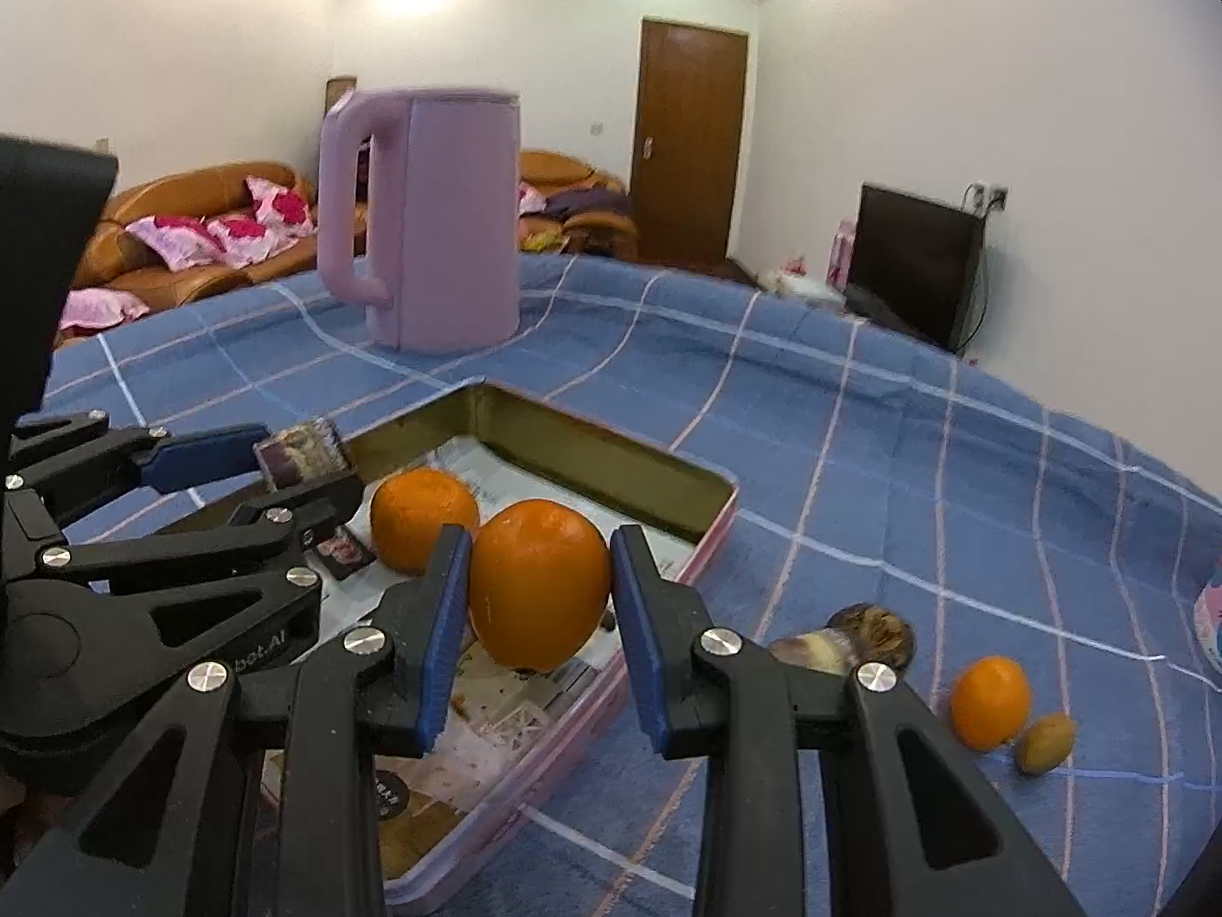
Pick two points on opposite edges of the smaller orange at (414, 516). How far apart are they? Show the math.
True span ≈ 4.5 cm
Endpoints: (375, 550), (459, 480)
Apparent span = sqrt((459 - 375)^2 + (550 - 480)^2) = 109 px
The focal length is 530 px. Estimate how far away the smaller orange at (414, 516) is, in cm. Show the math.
Depth = focal length * true span / apparent span = 530 * 4.5 / 109 = 21.9 cm
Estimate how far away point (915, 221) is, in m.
1.343
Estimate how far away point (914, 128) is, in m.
1.486
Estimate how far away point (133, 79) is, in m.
1.794
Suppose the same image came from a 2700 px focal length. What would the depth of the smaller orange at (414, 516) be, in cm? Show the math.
Depth = focal length * true span / apparent span = 2700 * 4.5 / 109 = 111.5 cm
